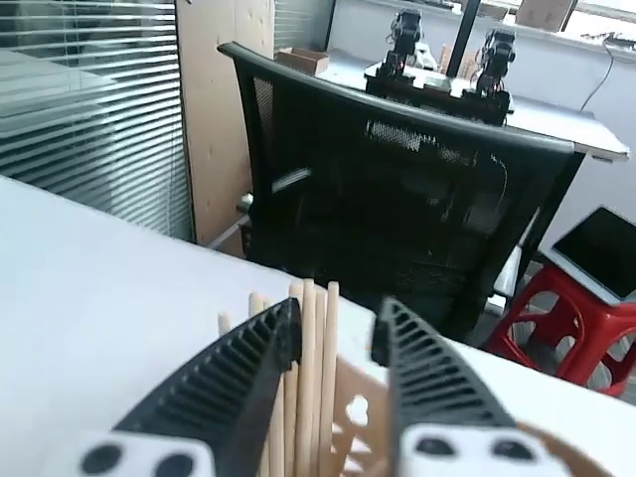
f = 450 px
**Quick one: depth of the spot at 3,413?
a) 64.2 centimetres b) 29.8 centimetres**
b) 29.8 centimetres

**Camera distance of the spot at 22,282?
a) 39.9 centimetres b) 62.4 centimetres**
a) 39.9 centimetres

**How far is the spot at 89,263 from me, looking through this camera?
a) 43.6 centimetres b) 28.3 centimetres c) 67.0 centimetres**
a) 43.6 centimetres

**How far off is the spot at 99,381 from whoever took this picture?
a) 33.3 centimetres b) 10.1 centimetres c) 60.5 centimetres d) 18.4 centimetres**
a) 33.3 centimetres

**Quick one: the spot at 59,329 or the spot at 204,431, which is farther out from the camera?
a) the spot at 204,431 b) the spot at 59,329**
b) the spot at 59,329

